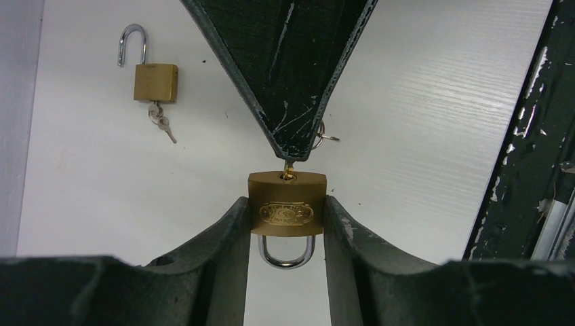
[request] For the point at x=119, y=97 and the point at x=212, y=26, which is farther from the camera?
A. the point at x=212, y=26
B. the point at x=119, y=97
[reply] B
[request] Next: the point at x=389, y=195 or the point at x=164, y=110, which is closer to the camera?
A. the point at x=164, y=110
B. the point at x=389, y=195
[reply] B
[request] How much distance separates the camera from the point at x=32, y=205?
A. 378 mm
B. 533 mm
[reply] B
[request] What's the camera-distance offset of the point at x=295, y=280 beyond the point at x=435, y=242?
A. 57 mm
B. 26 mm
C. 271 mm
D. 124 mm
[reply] A
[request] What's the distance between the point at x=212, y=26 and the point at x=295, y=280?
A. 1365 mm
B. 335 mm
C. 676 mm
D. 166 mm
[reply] B
